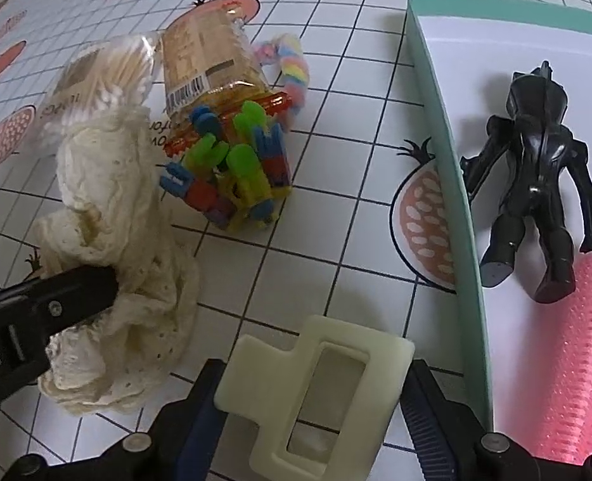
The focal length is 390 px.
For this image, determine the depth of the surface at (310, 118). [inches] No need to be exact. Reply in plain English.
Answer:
The z-distance from the camera to the surface at (310, 118) is 7 inches.
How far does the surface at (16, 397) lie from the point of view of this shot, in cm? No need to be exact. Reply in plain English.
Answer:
The surface at (16, 397) is at a depth of 14 centimetres.
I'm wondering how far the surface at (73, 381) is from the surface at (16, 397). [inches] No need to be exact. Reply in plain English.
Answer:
From the surface at (16, 397) to the surface at (73, 381) it is 3 inches.
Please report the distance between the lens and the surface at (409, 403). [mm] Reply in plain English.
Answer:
Looking through the camera, the surface at (409, 403) is about 101 millimetres away.
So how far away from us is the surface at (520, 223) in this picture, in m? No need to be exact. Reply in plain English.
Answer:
From the lens, the surface at (520, 223) is about 0.12 metres away.
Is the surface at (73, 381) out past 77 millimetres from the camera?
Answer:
Yes.
